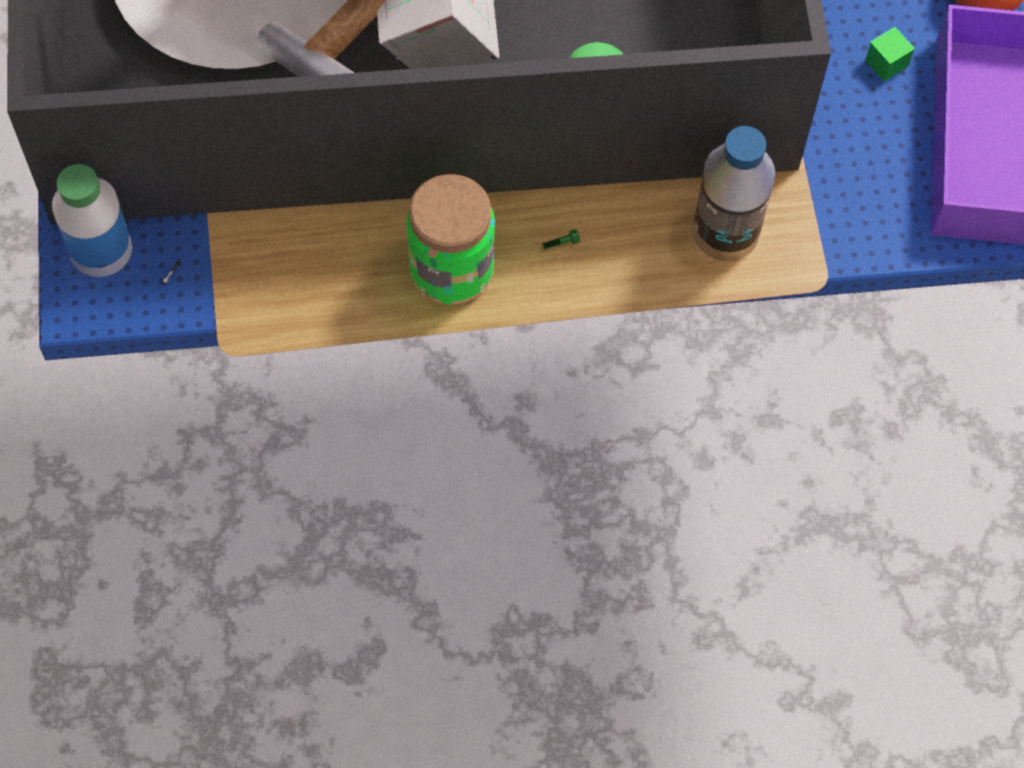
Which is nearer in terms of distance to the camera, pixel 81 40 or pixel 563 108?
pixel 563 108

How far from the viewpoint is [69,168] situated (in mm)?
1559

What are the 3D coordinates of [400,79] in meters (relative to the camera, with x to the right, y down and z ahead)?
(-0.081, -0.221, 1.521)

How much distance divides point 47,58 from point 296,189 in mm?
218

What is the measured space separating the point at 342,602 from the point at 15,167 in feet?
2.427

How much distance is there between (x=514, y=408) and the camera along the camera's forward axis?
2.595 meters

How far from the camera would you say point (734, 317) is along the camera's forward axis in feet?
8.696

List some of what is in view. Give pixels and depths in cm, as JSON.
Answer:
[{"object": "jar", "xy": [450, 239], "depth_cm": 154.7}]

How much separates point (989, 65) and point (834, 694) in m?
0.954

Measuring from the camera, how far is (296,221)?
1.664 metres

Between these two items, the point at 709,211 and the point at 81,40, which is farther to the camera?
the point at 81,40

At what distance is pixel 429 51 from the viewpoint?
65.72 inches

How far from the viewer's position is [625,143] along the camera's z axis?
162.6 cm

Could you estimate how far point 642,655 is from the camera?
2467 mm

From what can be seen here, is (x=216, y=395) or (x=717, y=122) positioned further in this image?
(x=216, y=395)

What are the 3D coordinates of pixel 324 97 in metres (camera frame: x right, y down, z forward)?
(-0.137, -0.209, 1.527)

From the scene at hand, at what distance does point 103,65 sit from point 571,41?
386 mm

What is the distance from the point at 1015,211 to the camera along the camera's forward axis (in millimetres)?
1621
